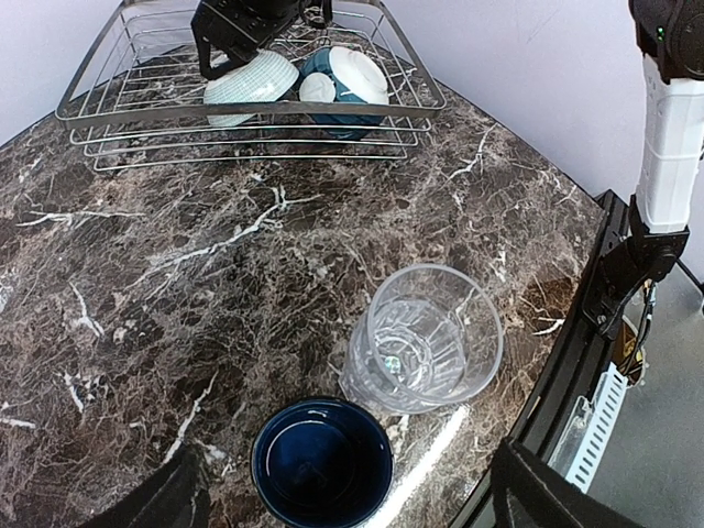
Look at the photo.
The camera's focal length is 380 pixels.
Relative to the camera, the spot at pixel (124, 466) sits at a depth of twenty-four centimetres.
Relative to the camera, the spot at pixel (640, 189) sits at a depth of thirty-one centimetres.
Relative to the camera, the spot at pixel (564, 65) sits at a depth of forty-eight centimetres.
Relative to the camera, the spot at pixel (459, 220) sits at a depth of forty-three centimetres.
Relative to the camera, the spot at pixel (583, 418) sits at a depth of thirty-three centimetres.
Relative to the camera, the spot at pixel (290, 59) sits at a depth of fifty-four centimetres.
